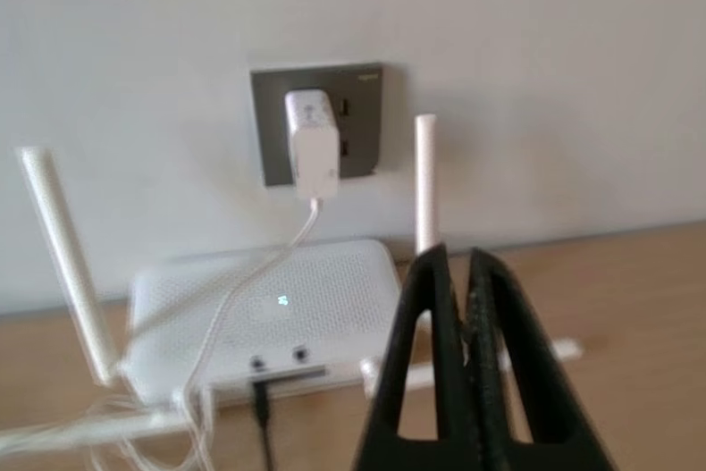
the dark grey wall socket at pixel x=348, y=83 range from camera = 379 millimeters
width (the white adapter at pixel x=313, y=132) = 30 millimeters
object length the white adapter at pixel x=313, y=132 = 68 millimeters
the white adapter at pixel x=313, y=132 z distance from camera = 348 millimeters
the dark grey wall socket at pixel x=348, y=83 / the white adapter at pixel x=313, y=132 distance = 54 millimeters
